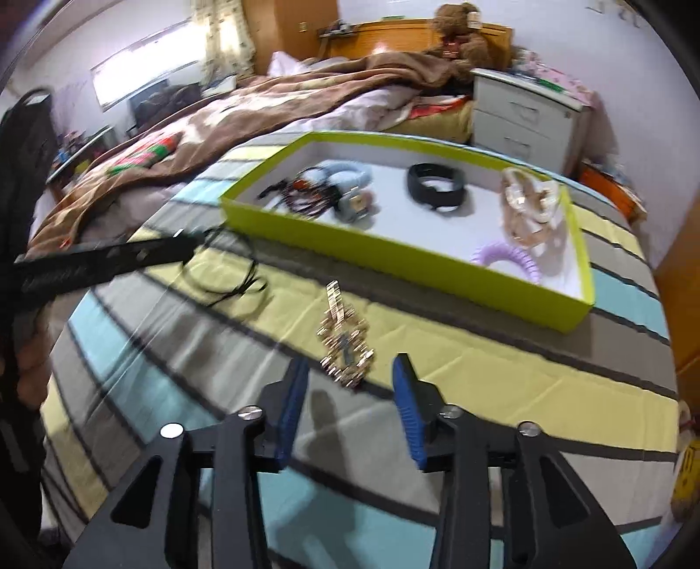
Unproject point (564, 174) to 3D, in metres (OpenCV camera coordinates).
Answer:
(0.732, -0.406, 0.623)

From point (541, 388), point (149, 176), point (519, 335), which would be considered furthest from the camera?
point (149, 176)

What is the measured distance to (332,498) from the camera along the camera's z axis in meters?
0.10

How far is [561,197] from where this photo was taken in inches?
7.01

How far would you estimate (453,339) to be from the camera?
0.455 feet

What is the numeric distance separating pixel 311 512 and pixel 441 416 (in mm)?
78

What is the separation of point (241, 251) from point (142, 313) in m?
0.10

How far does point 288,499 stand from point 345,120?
694 millimetres

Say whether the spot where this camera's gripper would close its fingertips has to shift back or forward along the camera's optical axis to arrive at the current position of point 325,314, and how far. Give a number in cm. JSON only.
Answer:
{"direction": "forward", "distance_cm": 2.8}

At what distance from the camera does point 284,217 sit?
169 mm

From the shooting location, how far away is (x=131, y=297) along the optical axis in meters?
0.18

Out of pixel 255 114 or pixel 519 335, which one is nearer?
pixel 519 335

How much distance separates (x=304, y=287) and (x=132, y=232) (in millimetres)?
550

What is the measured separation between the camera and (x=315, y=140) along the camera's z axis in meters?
0.27

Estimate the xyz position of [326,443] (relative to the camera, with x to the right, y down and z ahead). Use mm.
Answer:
(-10, 70, 113)

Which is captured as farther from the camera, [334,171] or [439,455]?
[334,171]

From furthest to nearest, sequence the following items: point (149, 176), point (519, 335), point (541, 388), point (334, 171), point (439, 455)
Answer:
point (149, 176) > point (334, 171) > point (519, 335) > point (541, 388) > point (439, 455)

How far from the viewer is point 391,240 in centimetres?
14.3

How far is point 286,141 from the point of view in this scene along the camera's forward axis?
346 mm

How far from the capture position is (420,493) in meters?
0.09

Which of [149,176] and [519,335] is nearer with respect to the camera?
[519,335]

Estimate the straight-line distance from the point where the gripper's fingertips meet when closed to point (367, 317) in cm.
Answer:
3.5

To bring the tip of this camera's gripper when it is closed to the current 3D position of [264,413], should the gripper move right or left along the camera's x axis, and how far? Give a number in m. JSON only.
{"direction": "left", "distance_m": 0.027}

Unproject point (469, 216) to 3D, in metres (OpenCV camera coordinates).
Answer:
(0.099, -0.063, 0.198)

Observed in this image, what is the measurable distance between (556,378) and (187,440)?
0.577 ft

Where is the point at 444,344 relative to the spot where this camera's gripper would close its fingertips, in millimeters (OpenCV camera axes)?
(51, -9, 9)

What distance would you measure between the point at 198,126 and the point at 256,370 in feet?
3.42
